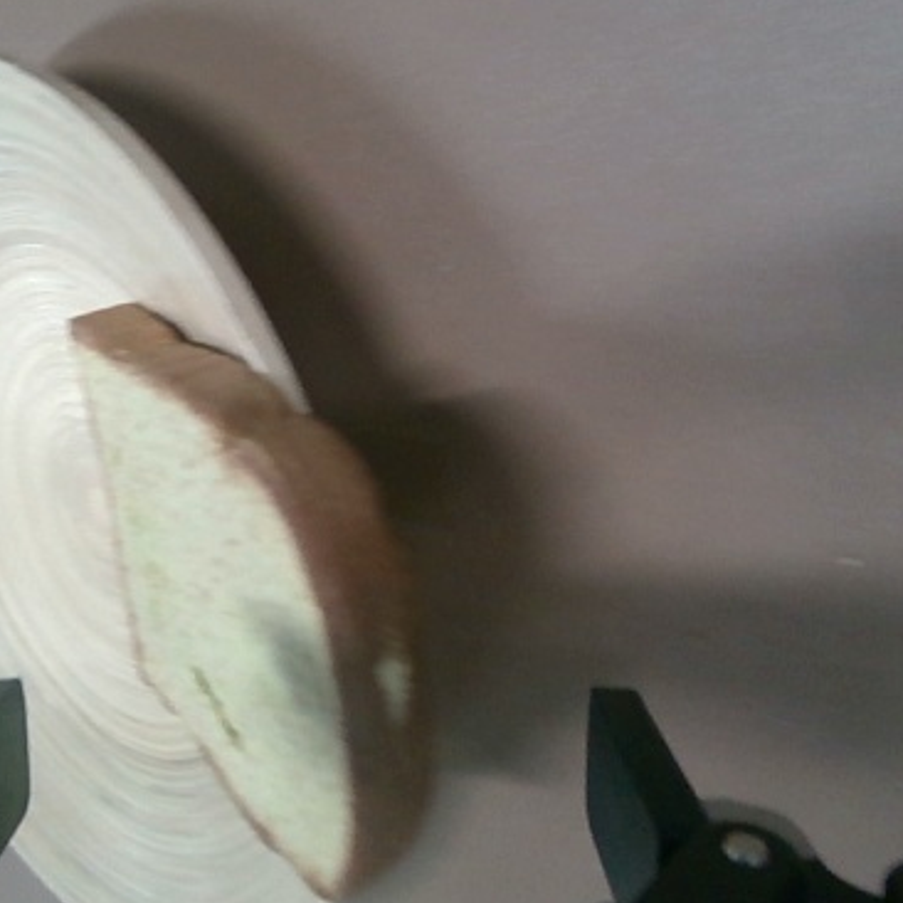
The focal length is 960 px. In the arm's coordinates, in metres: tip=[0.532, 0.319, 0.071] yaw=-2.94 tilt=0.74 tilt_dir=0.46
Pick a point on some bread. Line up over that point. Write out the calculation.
Bread: at (252, 590)
Where the gripper would land: (343, 693)
Offset right in the picture ≈ -0.028 m
Offset up in the picture ≈ 0.008 m
Picture right, in the arm's axes = (cos(yaw), sin(yaw)) = (cos(-2.94), sin(-2.94)) = (-0.980, -0.200)
Picture up, in the arm's axes = (-sin(yaw), cos(yaw)) = (0.200, -0.980)
Move = offset right × picture right + offset up × picture up = -0.028 × (-0.980, -0.200) + 0.008 × (0.200, -0.980) = (0.029, -0.002) m
Goal = tip + move = (0.532, 0.319) + (0.029, -0.002) = (0.561, 0.317) m
Distance to move = √(0.029² + (-0.002)²) = 0.029 m
Already lined up (within 0.02 m)? 0.029 ≥ 0.02, so no
